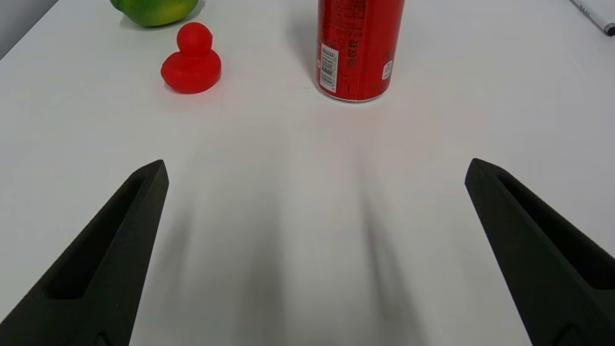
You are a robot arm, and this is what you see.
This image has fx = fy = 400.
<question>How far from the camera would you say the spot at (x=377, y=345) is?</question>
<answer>That's 17.4 cm.</answer>
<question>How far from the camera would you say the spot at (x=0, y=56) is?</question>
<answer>That's 36.4 cm.</answer>
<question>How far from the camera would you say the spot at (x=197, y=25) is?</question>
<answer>That's 29.8 cm.</answer>
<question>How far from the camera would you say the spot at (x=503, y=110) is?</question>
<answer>That's 29.9 cm.</answer>
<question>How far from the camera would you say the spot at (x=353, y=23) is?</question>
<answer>That's 25.9 cm.</answer>
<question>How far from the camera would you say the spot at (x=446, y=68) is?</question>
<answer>That's 34.0 cm.</answer>
